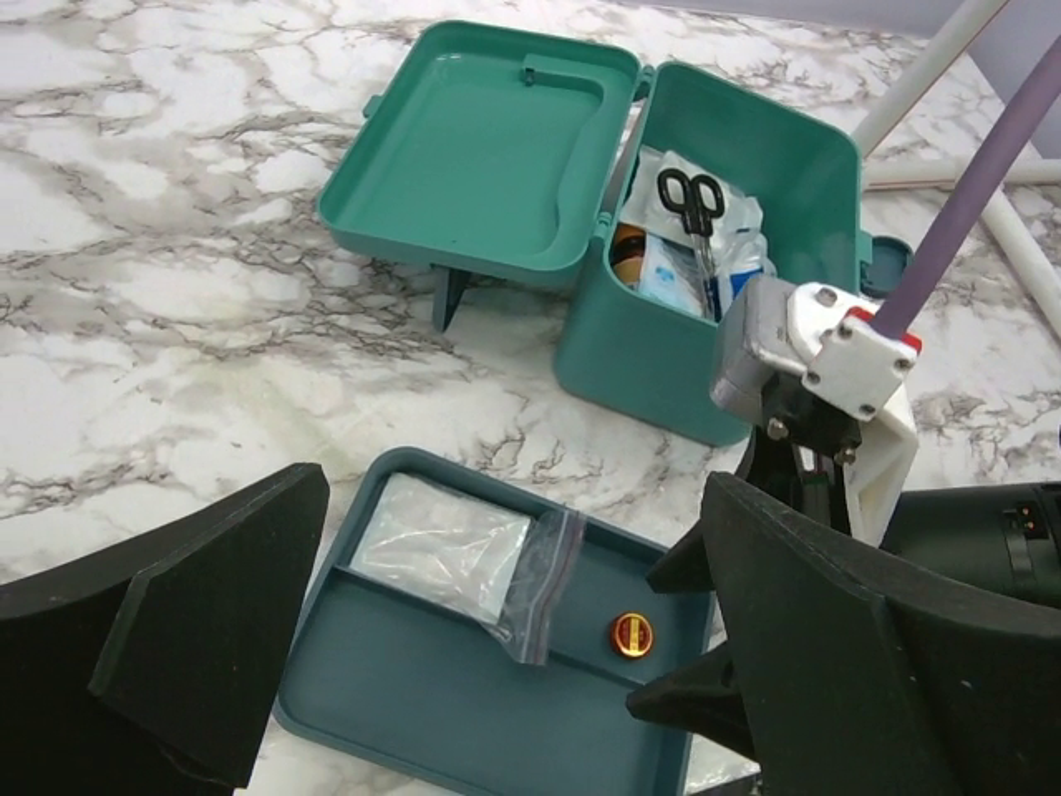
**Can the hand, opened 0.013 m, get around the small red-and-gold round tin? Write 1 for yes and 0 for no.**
0

